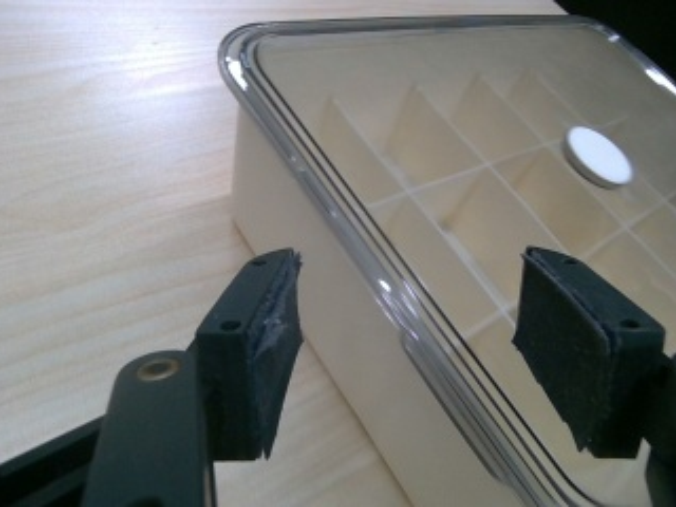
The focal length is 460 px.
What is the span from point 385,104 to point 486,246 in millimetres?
94

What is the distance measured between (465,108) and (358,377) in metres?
0.199

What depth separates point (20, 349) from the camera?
166 millimetres

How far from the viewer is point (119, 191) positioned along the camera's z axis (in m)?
0.214

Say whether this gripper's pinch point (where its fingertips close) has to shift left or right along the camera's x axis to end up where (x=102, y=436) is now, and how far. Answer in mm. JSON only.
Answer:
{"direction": "left", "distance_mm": 45}

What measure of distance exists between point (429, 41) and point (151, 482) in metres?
0.234

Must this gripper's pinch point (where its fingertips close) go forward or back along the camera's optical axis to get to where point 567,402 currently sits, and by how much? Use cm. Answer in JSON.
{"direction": "back", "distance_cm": 3.2}

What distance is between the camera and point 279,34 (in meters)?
0.179

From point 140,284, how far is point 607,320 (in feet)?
0.571

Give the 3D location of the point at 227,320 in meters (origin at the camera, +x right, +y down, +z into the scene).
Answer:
(-0.018, 0.011, 0.075)

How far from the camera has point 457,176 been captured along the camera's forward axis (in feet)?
0.694

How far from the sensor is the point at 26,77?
23.5cm

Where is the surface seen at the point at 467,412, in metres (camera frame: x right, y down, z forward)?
(0.032, 0.039, 0.111)

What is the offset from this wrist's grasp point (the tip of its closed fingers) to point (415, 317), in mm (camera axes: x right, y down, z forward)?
(4, 9, 8)

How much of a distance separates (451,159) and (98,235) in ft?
0.570

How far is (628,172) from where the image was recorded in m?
0.204

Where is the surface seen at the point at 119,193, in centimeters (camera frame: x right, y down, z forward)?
(-9.8, -2.7, 21.3)

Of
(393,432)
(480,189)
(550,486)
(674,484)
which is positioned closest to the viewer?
(674,484)

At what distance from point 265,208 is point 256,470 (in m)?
0.097

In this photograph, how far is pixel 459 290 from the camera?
0.189 metres

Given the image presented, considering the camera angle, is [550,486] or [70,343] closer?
[550,486]

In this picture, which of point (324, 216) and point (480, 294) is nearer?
point (324, 216)

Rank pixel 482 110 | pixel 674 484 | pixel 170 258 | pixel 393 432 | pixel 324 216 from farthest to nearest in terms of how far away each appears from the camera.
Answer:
pixel 482 110
pixel 170 258
pixel 393 432
pixel 324 216
pixel 674 484

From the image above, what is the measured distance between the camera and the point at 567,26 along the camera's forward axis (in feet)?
0.960

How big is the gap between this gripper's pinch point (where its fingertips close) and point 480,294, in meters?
0.080

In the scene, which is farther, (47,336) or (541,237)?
(541,237)

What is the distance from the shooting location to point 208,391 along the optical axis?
0.237 feet
